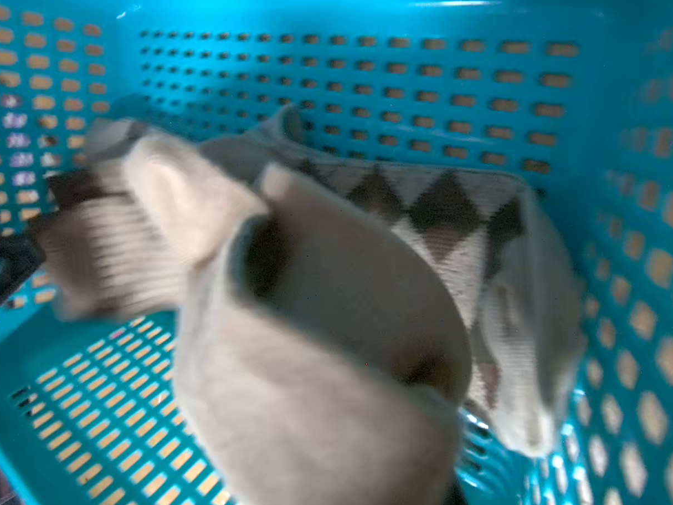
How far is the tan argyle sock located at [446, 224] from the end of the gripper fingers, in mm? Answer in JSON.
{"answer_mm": 76}
